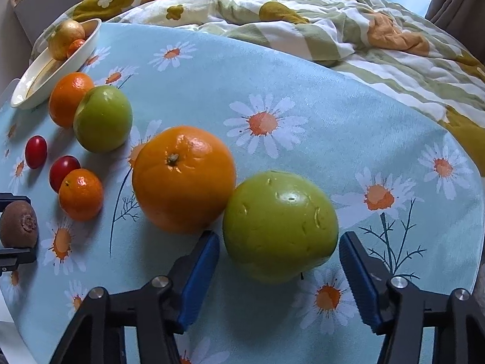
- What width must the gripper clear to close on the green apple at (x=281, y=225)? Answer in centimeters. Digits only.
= 5.0
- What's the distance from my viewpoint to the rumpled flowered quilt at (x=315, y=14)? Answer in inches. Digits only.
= 23.4
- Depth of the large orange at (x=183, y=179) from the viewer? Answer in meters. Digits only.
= 0.098
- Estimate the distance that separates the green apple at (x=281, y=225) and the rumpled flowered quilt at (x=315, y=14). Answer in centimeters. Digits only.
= 74.6
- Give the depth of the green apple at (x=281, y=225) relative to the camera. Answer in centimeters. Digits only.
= 8.6
